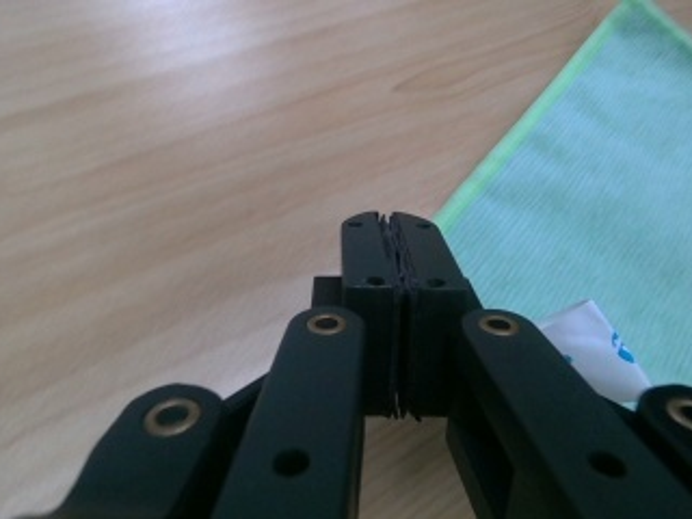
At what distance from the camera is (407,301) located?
0.087 m

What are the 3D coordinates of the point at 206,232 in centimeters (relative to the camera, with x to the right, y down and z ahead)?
(-4.5, -0.9, 15.1)

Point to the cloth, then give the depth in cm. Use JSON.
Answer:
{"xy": [677, 182], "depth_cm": 18.7}

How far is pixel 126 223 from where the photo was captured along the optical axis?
5.89 inches

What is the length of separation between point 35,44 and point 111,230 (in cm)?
9.5

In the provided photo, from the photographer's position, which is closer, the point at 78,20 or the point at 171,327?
the point at 171,327

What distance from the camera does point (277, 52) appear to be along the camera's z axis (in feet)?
0.647

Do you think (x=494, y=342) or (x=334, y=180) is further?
(x=334, y=180)

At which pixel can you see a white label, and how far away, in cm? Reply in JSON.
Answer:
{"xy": [595, 338], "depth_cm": 9.4}

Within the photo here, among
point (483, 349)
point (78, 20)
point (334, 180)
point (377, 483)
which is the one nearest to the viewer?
point (483, 349)

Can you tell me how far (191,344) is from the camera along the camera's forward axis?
0.437 feet

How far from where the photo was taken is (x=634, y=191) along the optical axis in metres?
0.182

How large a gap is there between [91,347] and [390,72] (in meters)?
0.153

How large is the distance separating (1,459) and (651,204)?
224mm

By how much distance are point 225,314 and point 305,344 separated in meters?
0.072

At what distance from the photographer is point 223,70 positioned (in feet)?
0.617

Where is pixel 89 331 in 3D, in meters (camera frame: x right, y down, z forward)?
(-0.071, 0.020, 0.131)

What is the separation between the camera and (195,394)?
0.065 m

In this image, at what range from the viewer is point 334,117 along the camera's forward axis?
182 millimetres
